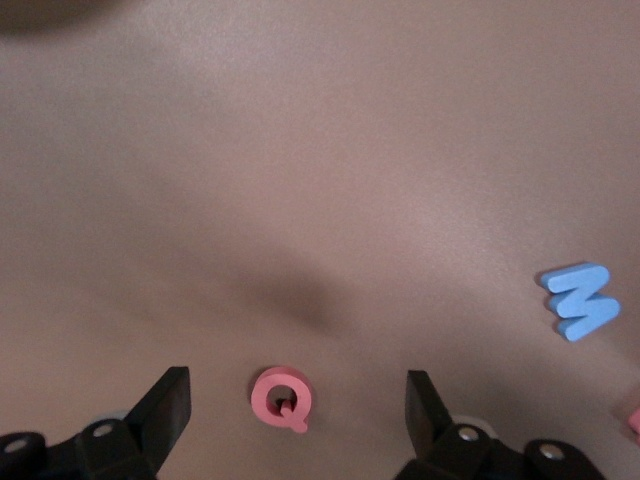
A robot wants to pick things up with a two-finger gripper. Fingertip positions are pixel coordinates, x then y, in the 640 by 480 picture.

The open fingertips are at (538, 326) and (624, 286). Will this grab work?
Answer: Yes

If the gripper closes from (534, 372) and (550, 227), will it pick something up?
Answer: No

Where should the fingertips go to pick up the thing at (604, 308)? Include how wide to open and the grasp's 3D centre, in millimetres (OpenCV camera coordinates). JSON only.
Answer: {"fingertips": [[524, 313], [631, 275]], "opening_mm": 59, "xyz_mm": [136, 27, 206]}

